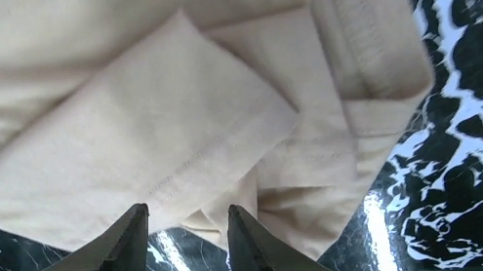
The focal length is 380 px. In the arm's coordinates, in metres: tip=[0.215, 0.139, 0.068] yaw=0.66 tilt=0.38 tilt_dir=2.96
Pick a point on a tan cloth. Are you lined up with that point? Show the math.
Tan cloth: pixel (72, 75)
Where the gripper would land: (205, 168)
Error right in the image ≈ -0.070 m
Error up in the image ≈ 0.033 m
Image right, in the arm's axes = (cos(yaw), sin(yaw)) = (cos(0.66), sin(0.66)) = (0.790, 0.613)
Image up, in the arm's axes = (-sin(yaw), cos(yaw)) = (-0.613, 0.790)
Move = error right · image right + error up · image up = -0.070 · (0.790, 0.613) + 0.033 · (-0.613, 0.790) = (-0.076, -0.017) m
New position = tip + move = (0.215, 0.139) + (-0.076, -0.017) = (0.139, 0.122) m
Distance to move = √((-0.076)² + (-0.017)²) = 0.078 m
Lined up (within 0.02 m)? 0.078 ≥ 0.02, so no
